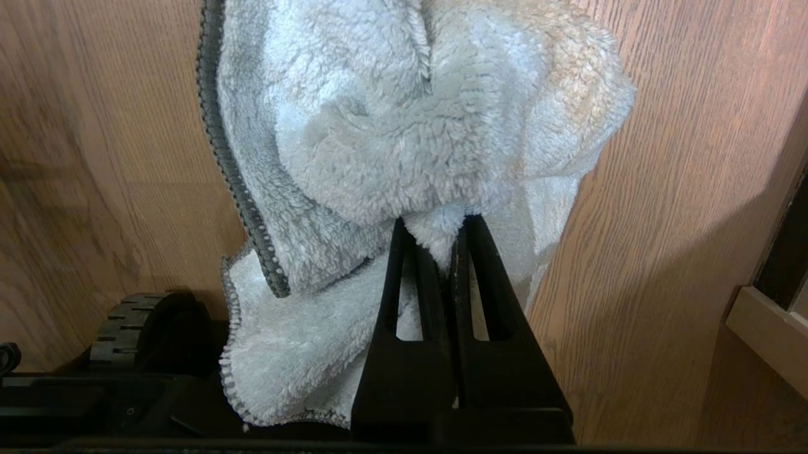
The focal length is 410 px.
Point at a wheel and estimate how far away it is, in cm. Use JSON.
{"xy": [155, 336], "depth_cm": 44.6}
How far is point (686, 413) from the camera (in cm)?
58.1
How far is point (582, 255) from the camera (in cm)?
47.5
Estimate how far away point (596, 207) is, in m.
0.450
